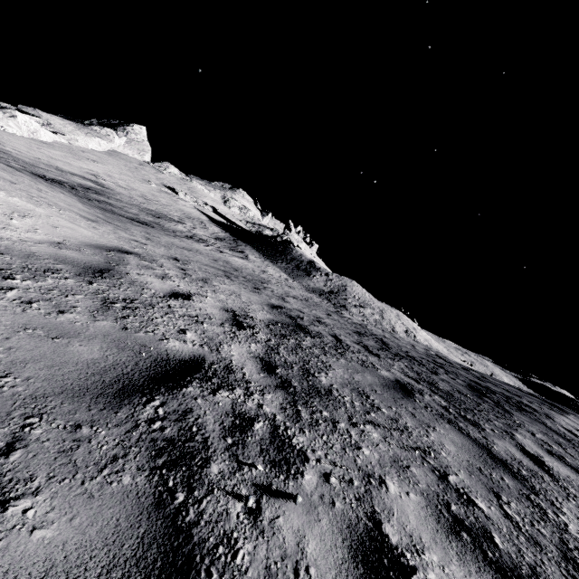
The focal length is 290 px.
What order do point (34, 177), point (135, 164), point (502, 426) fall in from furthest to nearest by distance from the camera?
point (135, 164) > point (34, 177) > point (502, 426)

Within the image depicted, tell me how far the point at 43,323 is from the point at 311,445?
2432 millimetres

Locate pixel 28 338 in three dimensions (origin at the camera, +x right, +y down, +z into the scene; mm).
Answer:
(-1930, 365, 2141)

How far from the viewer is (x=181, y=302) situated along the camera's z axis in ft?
14.4

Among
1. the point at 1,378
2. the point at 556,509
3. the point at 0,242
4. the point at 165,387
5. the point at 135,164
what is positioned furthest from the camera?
the point at 135,164

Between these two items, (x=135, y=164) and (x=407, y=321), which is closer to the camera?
(x=407, y=321)

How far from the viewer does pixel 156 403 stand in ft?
6.72

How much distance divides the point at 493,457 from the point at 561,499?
701 millimetres

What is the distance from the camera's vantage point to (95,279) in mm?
3744

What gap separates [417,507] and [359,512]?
0.60 m

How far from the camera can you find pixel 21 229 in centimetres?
416

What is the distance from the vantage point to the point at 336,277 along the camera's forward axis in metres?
28.7

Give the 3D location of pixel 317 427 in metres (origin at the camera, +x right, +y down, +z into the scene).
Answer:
(0.27, 1.29, 2.70)

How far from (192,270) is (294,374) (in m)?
4.60

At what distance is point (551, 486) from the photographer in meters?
3.56

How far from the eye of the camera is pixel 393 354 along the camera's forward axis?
29.8 feet

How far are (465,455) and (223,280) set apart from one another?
6.90 meters

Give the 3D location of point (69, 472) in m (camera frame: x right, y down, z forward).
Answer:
(-1.04, 0.87, 1.37)

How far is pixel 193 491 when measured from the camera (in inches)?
60.6

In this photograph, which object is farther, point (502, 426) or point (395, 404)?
point (502, 426)

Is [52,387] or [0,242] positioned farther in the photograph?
[0,242]

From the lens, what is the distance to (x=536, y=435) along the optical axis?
535 cm

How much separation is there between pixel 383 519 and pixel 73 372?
2313 millimetres
